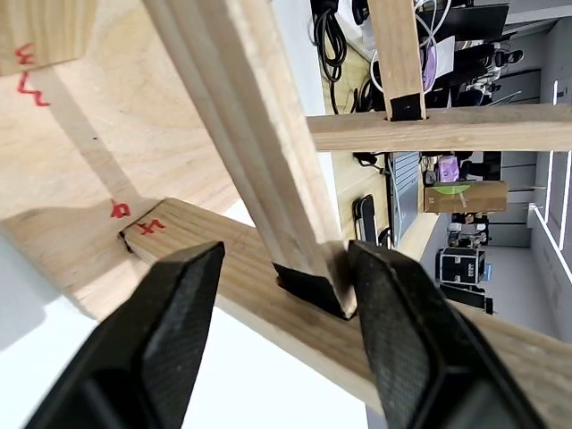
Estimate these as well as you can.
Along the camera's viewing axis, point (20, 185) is 12 cm out.
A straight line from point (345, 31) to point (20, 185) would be 44 cm long.
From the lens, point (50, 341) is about 13 cm away.
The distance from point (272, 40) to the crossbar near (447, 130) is 20 cm.
